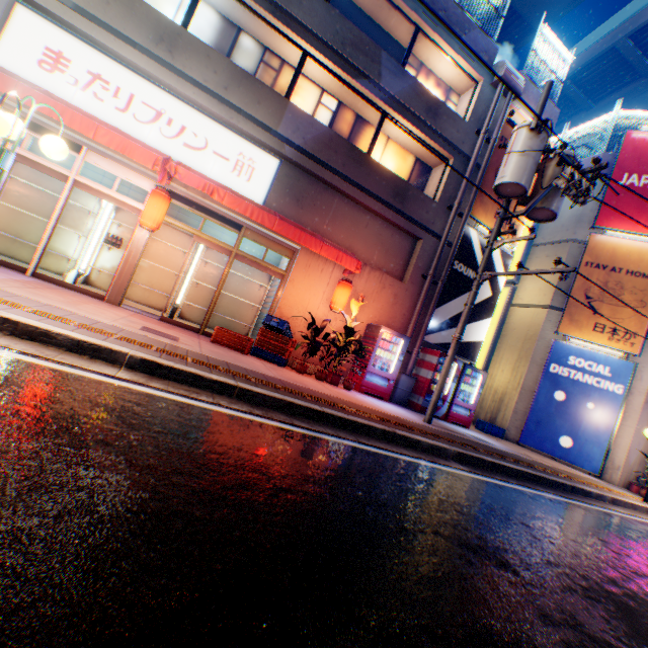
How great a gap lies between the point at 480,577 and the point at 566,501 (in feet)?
18.6

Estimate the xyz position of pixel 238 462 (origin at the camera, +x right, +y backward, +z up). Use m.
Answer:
(-0.70, -2.66, -1.13)

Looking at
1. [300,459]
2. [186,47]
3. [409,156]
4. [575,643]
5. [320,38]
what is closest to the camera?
[575,643]

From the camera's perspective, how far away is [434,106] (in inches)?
415

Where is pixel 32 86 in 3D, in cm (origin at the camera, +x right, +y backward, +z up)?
(-592, -659, 483)

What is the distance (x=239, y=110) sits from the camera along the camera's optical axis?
27.4ft

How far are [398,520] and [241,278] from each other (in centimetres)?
907

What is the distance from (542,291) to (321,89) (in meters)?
11.7

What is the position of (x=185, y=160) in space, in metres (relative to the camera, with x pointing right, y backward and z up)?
(-3.50, -8.20, 4.14)

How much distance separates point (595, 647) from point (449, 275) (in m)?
10.1

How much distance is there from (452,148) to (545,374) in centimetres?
926

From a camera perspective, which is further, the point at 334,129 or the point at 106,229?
the point at 334,129

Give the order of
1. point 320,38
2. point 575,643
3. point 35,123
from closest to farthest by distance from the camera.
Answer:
point 575,643 → point 35,123 → point 320,38

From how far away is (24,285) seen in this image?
5785 millimetres

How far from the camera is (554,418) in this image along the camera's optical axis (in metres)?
12.4

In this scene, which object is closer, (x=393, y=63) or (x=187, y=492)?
(x=187, y=492)

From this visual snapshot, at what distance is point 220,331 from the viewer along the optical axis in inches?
310

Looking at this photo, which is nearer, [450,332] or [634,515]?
[634,515]

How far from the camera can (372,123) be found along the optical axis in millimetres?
10797

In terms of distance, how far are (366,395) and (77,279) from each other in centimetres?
874

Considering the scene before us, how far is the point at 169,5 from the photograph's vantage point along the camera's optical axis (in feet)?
27.8

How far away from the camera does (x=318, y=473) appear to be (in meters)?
3.06

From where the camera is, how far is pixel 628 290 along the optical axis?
1241 centimetres
